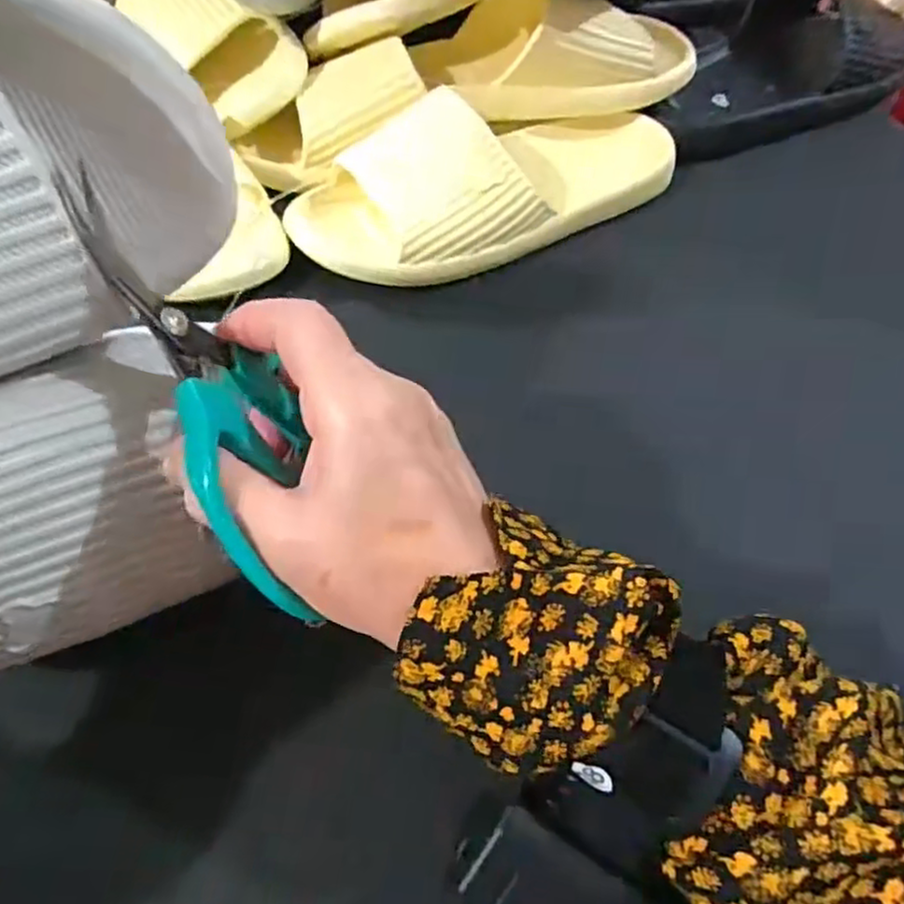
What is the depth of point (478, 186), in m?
0.393
